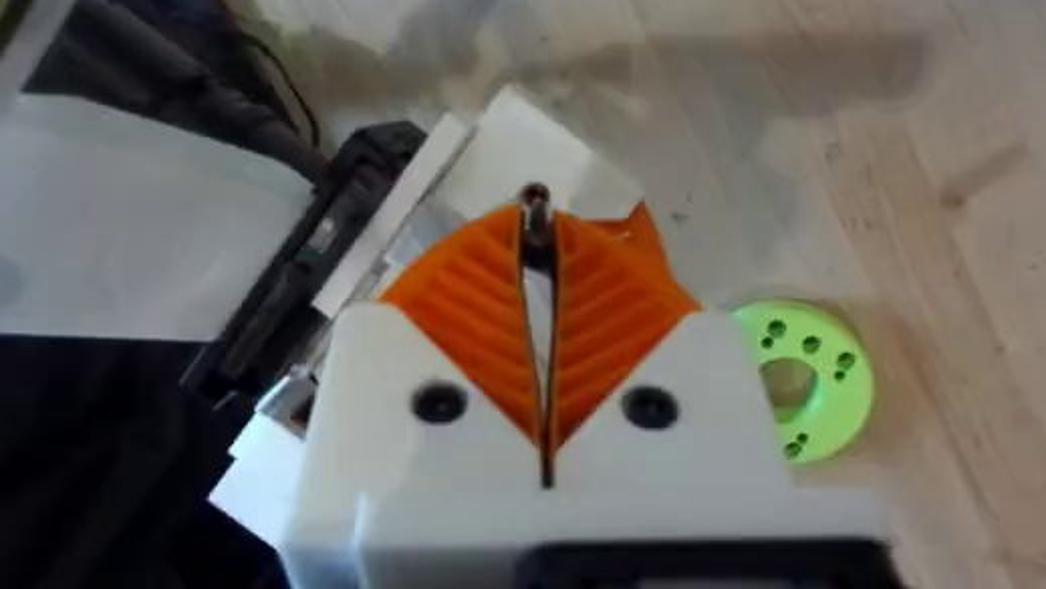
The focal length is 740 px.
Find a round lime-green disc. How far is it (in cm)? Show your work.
Position in the image: (801, 333)
Edges: (787, 302), (842, 447)
Span in pixels = √((842 - 787)² + (447 - 302)²) = 155 px
Real span ≈ 8.2 cm
Distance from the camera = focal length × real span / span in pixels = 740 × 8.2 / 155 = 39.1 cm
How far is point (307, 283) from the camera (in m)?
0.22
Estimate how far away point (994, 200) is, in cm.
36.3
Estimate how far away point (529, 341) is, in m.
0.13
